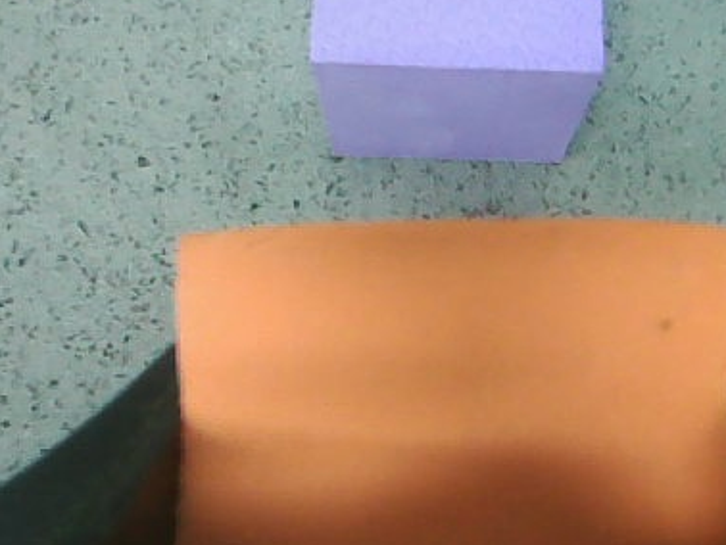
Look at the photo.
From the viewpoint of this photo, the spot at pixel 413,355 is 0.097 m away.
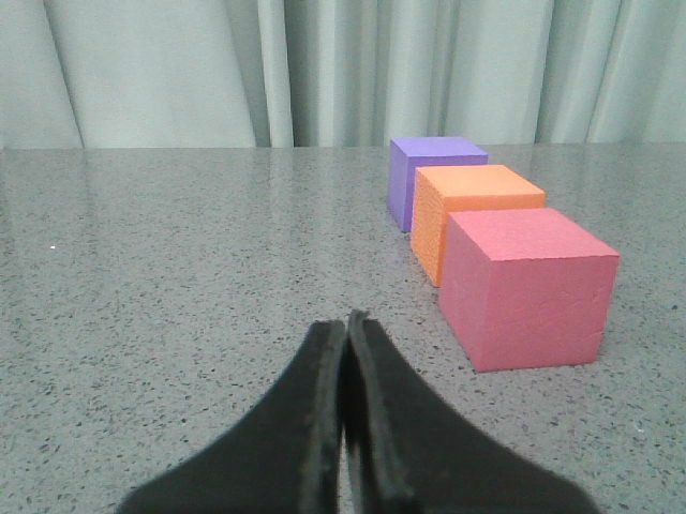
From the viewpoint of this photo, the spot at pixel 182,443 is 0.204 m away.
